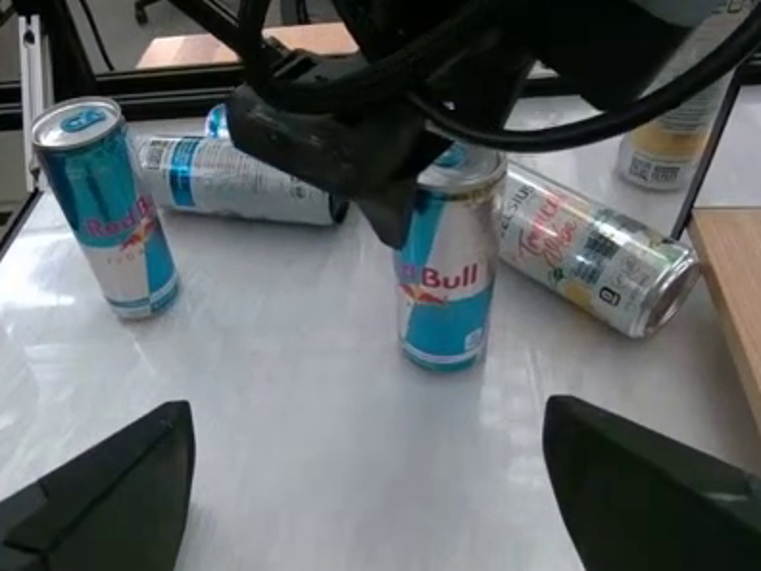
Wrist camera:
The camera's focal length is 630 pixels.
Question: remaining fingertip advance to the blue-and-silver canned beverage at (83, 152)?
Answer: Roughly 24.6 centimeters.

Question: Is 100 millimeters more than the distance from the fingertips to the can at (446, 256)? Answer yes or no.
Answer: No.

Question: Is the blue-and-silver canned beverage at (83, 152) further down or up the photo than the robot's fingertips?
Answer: Up.

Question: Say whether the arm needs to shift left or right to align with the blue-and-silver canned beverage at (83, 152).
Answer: Left.

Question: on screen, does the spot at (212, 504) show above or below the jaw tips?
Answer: Below.

